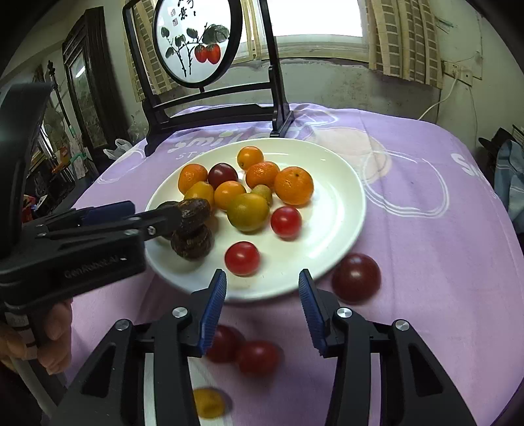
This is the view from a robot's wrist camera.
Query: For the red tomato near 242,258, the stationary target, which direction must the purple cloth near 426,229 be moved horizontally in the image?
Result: left
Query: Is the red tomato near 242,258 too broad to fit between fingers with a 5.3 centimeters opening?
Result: no
